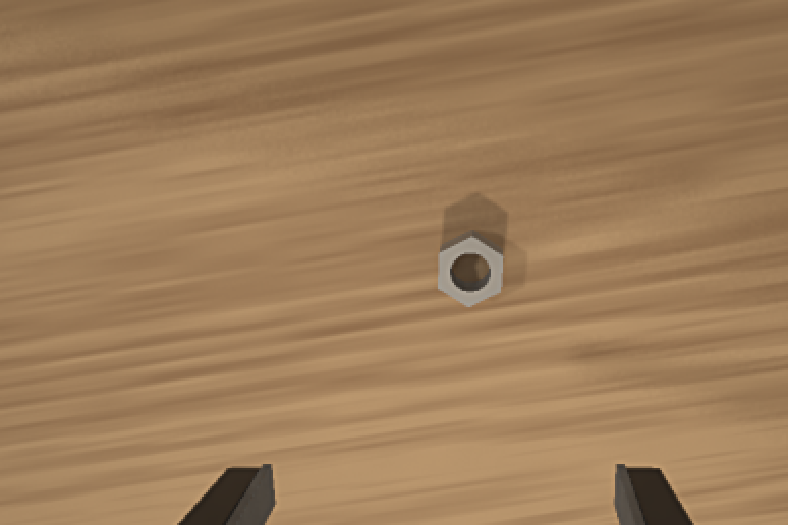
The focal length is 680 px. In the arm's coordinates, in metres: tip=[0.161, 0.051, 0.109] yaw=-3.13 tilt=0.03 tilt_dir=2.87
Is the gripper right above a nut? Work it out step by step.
Nut: at (475, 287)
Going straight down, the gripper lands at: (456, 311)
Error right in the image ≈ 0.006 m
Error up in the image ≈ 0.010 m
Image right, in the arm's axes = (cos(yaw), sin(yaw)) = (cos(-3.13), sin(-3.13)) = (-1.000, -0.012)
Image up, in the arm's axes = (-sin(yaw), cos(yaw)) = (0.012, -1.000)
Move = error right · image right + error up · image up = 0.006 · (-1.000, -0.012) + 0.010 · (0.012, -1.000) = (-0.006, -0.010) m
New position = tip + move = (0.161, 0.051) + (-0.006, -0.010) = (0.155, 0.041) m
Distance to move = √((-0.006)² + (-0.010)²) = 0.012 m
Lined up (within 0.02 m)? 0.012 < 0.02, so yes
